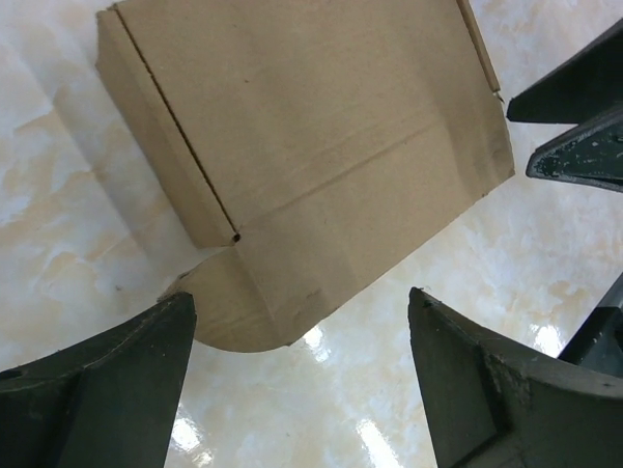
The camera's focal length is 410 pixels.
forward distance from the gripper tips along the gripper's axis to the box @ (315,135) = 2.6 inches
